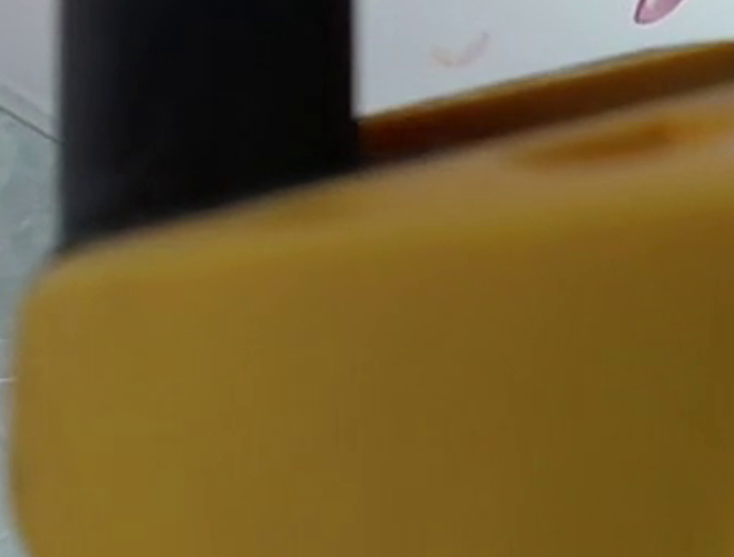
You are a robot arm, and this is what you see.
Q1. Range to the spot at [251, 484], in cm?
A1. 3.8 centimeters

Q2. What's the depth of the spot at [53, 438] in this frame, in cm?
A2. 4.5 centimeters

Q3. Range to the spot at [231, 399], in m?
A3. 0.038 meters

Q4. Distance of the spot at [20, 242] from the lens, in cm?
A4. 46.3 centimeters

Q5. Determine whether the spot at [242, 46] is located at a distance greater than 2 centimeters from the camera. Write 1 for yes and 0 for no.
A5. 1

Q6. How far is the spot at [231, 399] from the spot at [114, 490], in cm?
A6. 0.9 centimeters

